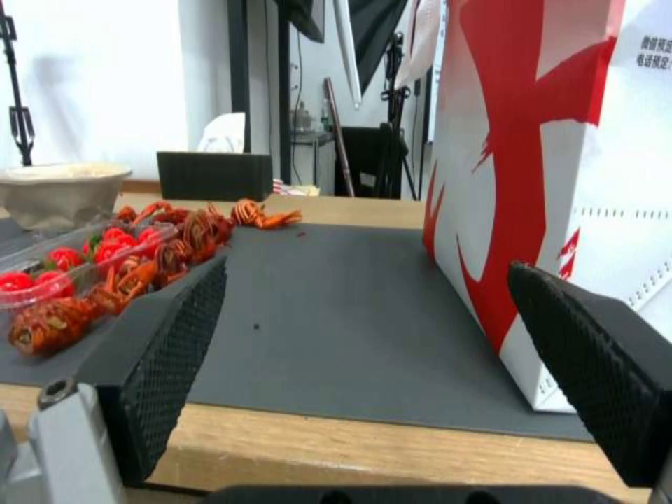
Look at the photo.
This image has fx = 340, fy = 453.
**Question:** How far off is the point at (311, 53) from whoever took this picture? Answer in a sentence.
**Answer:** The z-distance from the camera to the point at (311, 53) is 2.690 m.

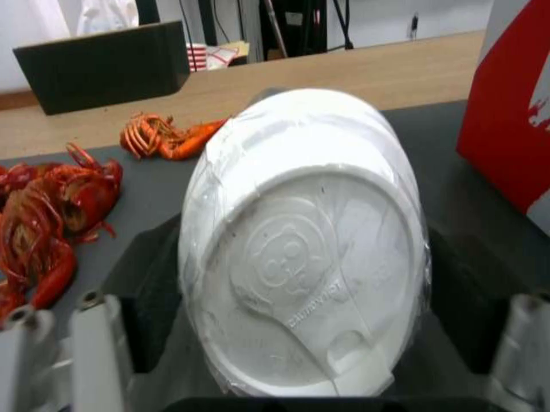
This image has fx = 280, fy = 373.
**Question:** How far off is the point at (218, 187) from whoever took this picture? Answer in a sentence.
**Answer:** The z-distance from the camera to the point at (218, 187) is 0.088 m.

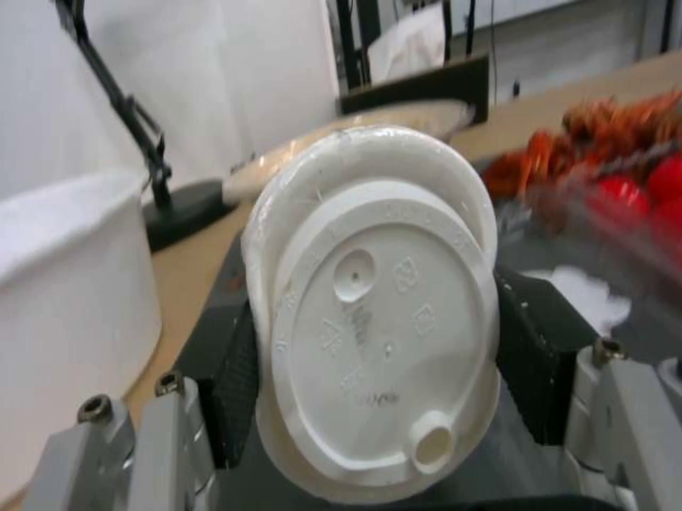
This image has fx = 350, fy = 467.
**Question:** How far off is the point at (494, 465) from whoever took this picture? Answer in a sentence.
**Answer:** The z-distance from the camera to the point at (494, 465) is 0.132 m.

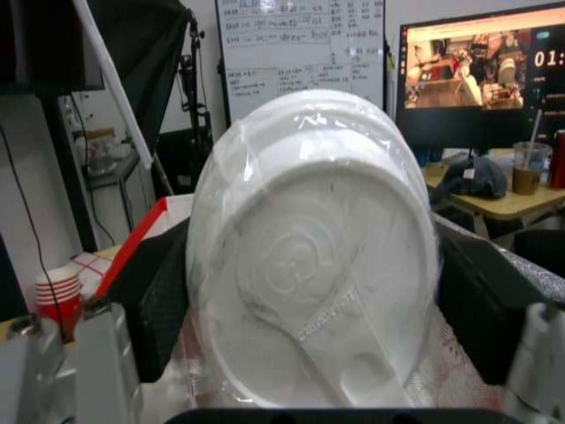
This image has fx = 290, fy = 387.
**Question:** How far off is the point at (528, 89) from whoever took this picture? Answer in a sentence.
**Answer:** The z-distance from the camera to the point at (528, 89) is 1.044 m.

